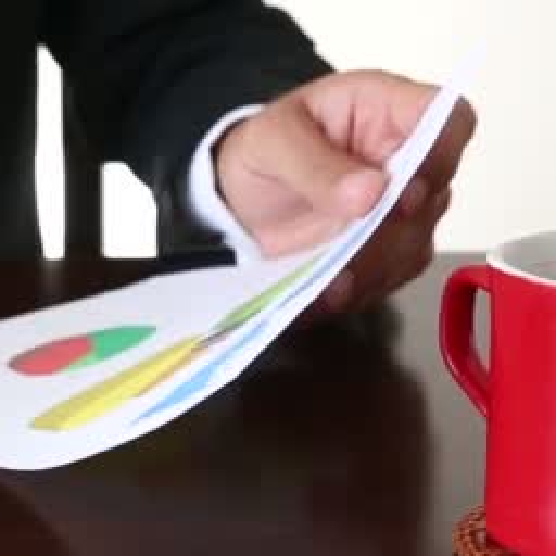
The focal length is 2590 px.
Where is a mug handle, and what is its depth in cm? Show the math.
Pixel: (463, 333)
Edge pixels: (461, 268), (483, 415)
Size in the image = sqrt((483 - 461)^2 + (415 - 268)^2) = 149 px
Actual size: about 4.7 cm
Depth = focal length * actual size / size in the image = 2590 * 4.7 / 149 = 81.7 cm
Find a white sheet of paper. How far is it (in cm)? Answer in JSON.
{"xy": [103, 348], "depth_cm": 96.6}
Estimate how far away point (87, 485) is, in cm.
86.1
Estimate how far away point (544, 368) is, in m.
0.75
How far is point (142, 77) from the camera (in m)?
1.37
